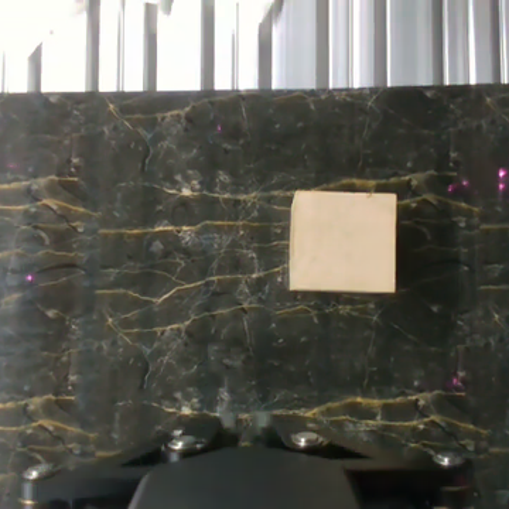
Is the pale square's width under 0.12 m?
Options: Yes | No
Yes
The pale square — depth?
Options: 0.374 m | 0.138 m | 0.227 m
0.374 m
